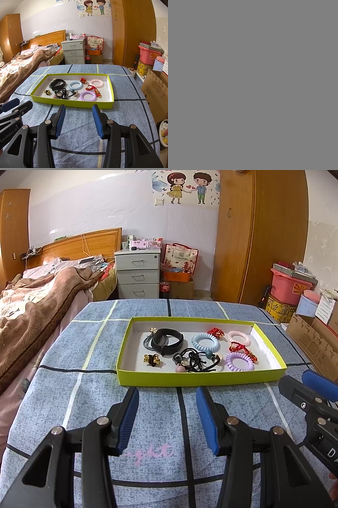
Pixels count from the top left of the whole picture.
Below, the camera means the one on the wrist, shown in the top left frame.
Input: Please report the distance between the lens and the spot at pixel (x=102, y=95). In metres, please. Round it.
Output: It's 0.26 m away.
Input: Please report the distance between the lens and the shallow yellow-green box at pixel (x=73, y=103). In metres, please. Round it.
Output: It's 0.22 m away.
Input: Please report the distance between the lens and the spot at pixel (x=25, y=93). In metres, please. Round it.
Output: It's 0.29 m away.
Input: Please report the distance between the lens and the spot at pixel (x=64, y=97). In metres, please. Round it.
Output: It's 0.26 m away.
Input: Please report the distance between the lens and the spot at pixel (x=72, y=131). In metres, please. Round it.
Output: It's 0.17 m away.
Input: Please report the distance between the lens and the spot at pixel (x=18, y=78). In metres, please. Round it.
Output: It's 0.52 m away.
